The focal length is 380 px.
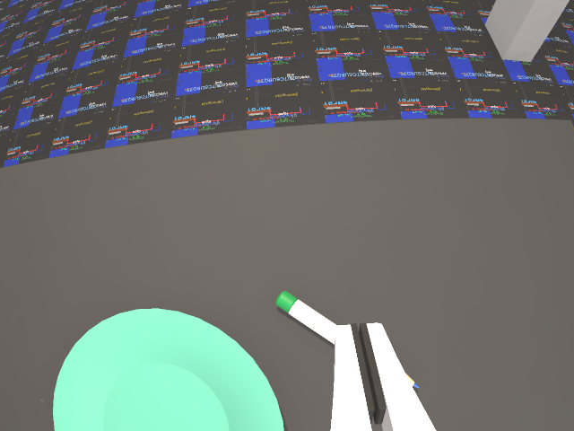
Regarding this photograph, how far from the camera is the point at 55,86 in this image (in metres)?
1.34

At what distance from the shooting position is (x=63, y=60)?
1.39 meters

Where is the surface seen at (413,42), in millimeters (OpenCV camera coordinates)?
(494, -672, 1300)

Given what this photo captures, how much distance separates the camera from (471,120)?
259 millimetres

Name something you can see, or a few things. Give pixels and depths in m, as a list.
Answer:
- plate (161, 379): 0.206 m
- pencil (311, 318): 0.209 m

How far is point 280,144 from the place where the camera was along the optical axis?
0.26 metres

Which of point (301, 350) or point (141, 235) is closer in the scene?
point (301, 350)

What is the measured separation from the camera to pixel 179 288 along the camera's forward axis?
22.8 cm

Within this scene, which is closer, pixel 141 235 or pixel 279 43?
pixel 141 235

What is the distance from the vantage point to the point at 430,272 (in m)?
0.22

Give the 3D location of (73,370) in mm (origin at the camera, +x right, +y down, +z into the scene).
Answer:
(-135, 98, 199)

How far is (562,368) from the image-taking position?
19.4 centimetres

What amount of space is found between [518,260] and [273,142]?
0.19 metres

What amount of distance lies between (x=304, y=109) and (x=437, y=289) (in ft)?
3.50

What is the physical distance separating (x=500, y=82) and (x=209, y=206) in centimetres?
141.3

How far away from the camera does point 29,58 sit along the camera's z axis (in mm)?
1425

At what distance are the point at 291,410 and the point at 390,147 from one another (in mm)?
184
